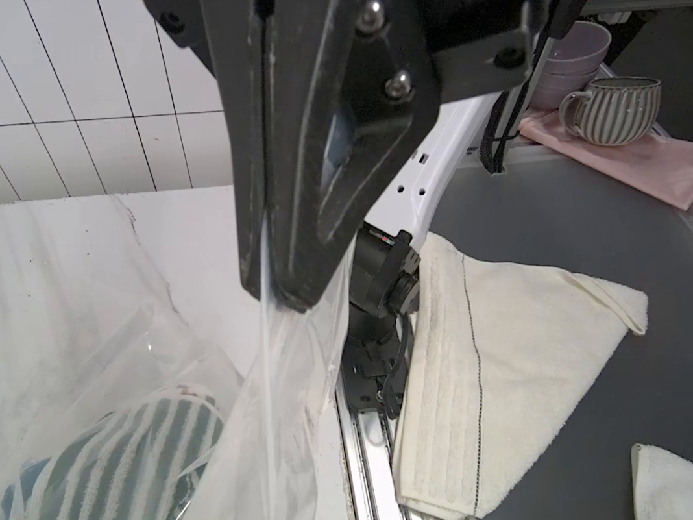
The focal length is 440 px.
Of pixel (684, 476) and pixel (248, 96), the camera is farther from pixel (684, 476).
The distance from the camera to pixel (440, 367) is 19.2 in.
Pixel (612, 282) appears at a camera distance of 23.1 in.
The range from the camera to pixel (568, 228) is 25.9 in.
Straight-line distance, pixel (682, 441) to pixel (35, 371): 26.3 in.
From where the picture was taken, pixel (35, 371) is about 16.4 in away.
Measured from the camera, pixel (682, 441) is 19.1 in away.
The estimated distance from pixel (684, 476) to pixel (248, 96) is 20.7 in.
